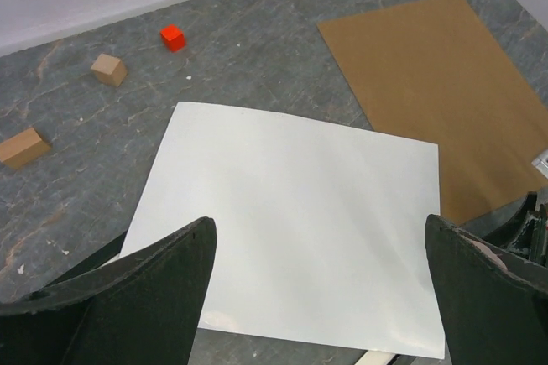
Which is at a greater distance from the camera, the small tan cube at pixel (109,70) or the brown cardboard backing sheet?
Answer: the brown cardboard backing sheet
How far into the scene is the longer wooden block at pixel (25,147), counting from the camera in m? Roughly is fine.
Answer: 0.45m
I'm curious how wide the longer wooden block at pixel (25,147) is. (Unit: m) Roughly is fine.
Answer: 0.03m
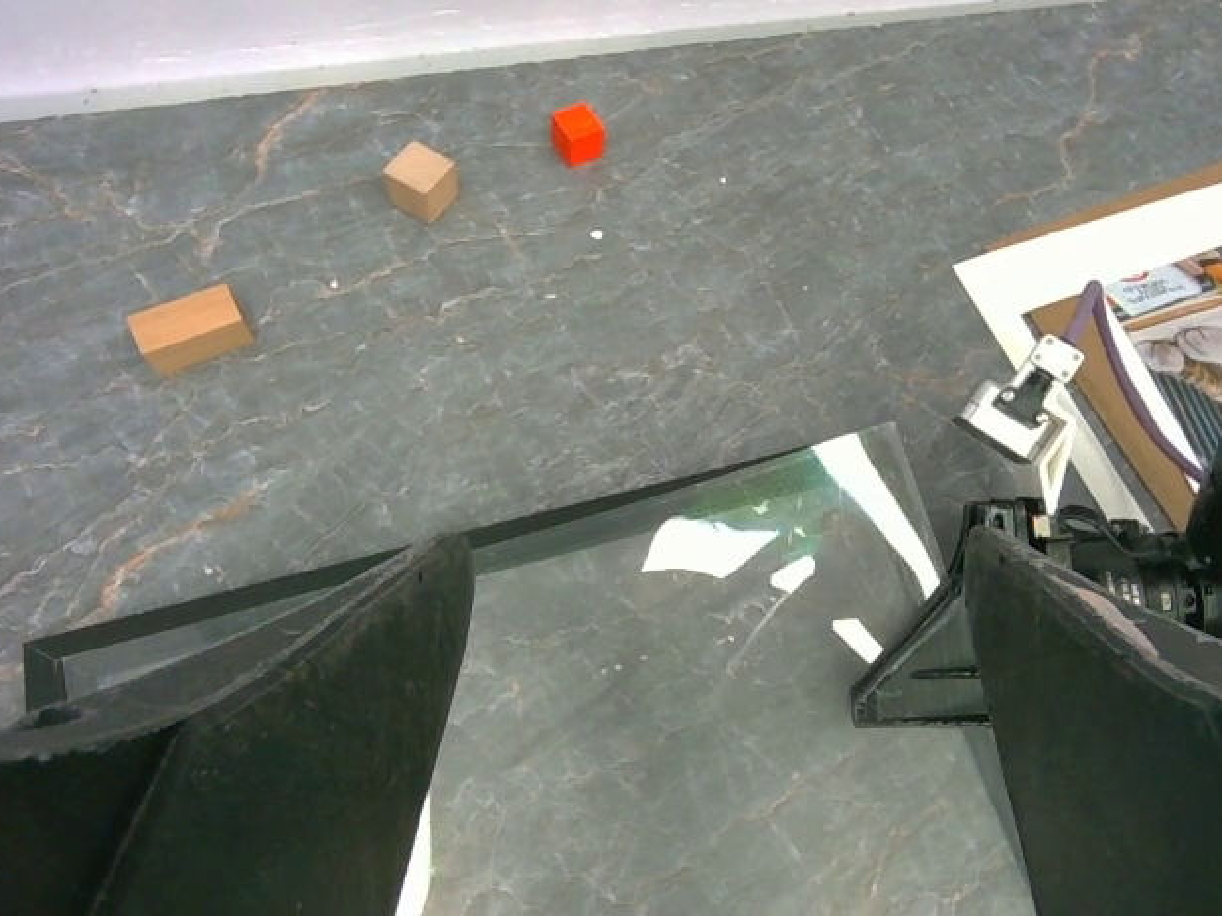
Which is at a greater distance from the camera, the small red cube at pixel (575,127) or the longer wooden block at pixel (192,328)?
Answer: the small red cube
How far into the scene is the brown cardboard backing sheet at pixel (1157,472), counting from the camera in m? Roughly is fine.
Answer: 0.54m
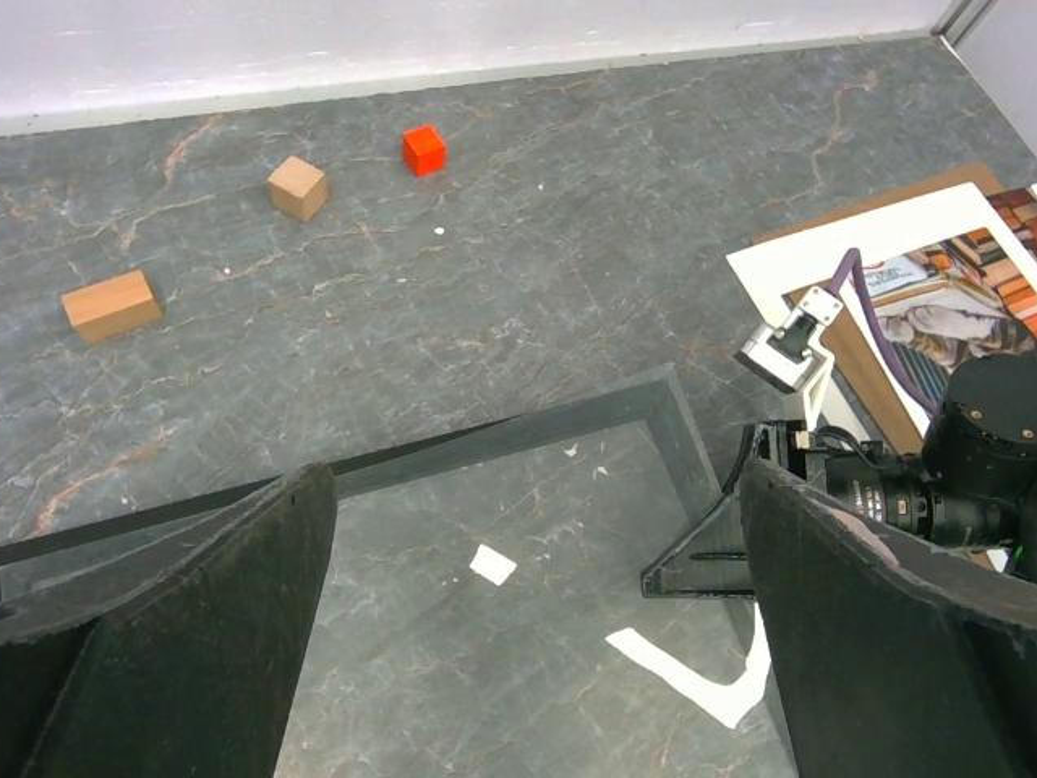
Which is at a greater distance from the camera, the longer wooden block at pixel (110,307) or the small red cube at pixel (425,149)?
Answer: the small red cube
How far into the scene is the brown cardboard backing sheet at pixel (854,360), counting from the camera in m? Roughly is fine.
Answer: 0.56m
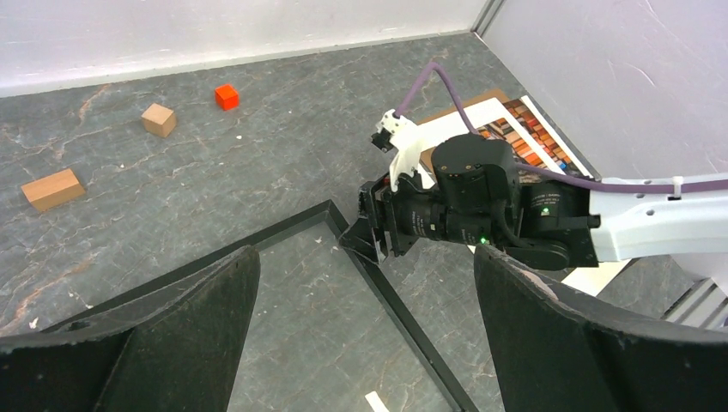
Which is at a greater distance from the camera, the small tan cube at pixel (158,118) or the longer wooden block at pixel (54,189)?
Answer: the small tan cube
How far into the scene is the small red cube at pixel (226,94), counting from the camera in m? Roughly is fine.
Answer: 0.56m
